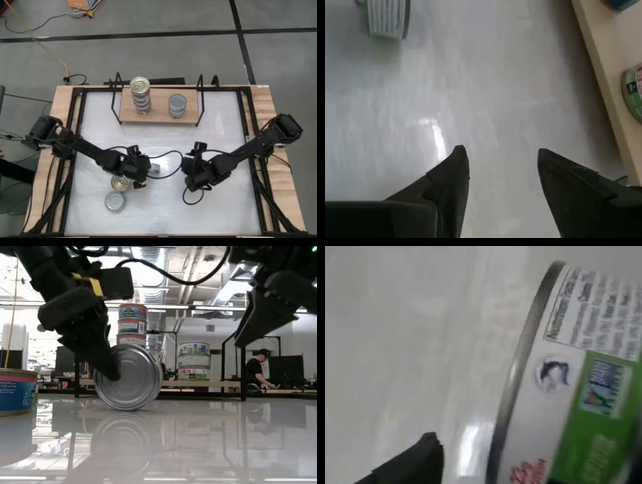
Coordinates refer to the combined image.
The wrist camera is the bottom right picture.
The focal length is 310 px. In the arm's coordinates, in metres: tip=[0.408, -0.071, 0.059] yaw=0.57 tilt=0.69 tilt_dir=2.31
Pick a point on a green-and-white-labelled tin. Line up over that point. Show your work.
Green-and-white-labelled tin: at (586, 402)
Spot straight below the gripper: (521, 449)
Offset right in the picture ~ 0.017 m
Offset up in the picture ~ 0.004 m
Picture right, in the arm's axes = (cos(yaw), sin(yaw)) = (cos(0.57), sin(0.57)) = (0.842, 0.540)
Picture up, in the arm's axes = (-sin(yaw), cos(yaw)) = (-0.540, 0.842)
Move = offset right * picture right + offset up * picture up = 0.017 * (0.842, 0.540) + 0.004 * (-0.540, 0.842) = (0.012, 0.013) m
Goal = tip + move = (0.408, -0.071) + (0.012, 0.013) = (0.420, -0.058) m
Distance to move = sqrt(0.012**2 + 0.013**2) = 0.018 m
Lined up to begin with (within 0.02 m)? 0.018 < 0.02, so yes
